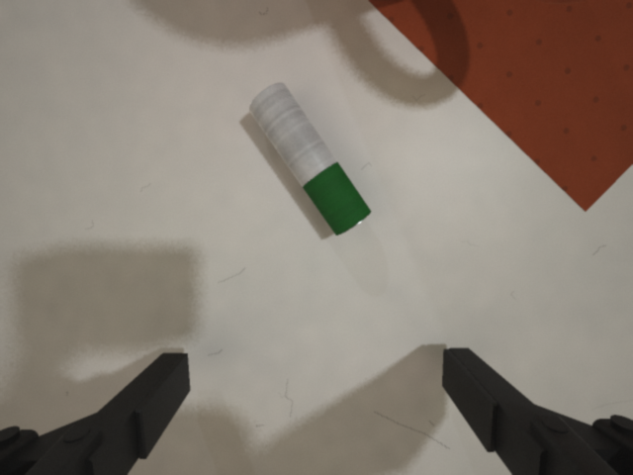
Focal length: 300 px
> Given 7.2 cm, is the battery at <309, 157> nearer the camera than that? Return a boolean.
false
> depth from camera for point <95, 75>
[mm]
approx. 105 mm
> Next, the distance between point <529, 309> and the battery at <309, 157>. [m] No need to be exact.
approx. 0.10 m
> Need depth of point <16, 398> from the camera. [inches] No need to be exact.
approx. 5 in
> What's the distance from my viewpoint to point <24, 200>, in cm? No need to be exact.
approx. 11 cm
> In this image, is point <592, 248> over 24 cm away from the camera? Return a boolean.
false
